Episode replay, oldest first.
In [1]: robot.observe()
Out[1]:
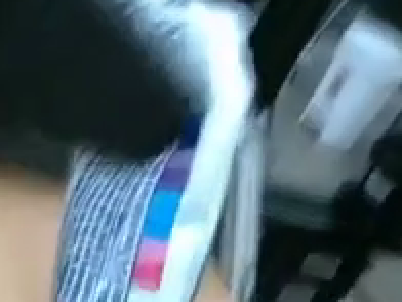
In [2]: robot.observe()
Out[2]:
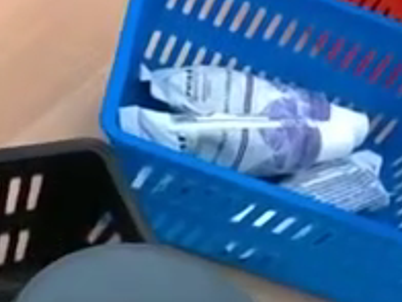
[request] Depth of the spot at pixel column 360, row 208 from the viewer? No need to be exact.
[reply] The distance from the camera to the spot at pixel column 360, row 208 is 29 cm.
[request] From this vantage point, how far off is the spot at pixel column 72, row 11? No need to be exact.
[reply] Looking through the camera, the spot at pixel column 72, row 11 is about 31 cm away.
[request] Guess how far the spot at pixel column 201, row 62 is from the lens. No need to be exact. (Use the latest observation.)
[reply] The photo places the spot at pixel column 201, row 62 at a depth of 30 cm.
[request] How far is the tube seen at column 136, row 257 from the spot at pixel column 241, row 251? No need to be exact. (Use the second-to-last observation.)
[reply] Measured in 3D, the distance from the tube seen at column 136, row 257 to the spot at pixel column 241, row 251 is 45 cm.
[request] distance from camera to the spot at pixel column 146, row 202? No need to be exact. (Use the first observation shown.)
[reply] The photo places the spot at pixel column 146, row 202 at a depth of 11 cm.
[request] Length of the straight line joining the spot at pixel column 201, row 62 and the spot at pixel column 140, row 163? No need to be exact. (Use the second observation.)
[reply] Taking depth into account, the spot at pixel column 201, row 62 and the spot at pixel column 140, row 163 are 11 cm apart.
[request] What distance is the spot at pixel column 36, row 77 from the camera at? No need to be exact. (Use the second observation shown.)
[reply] In camera coordinates, the spot at pixel column 36, row 77 has a depth of 28 cm.
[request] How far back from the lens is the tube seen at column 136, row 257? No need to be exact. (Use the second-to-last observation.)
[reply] The estimated depth of the tube seen at column 136, row 257 from the camera is 10 cm.
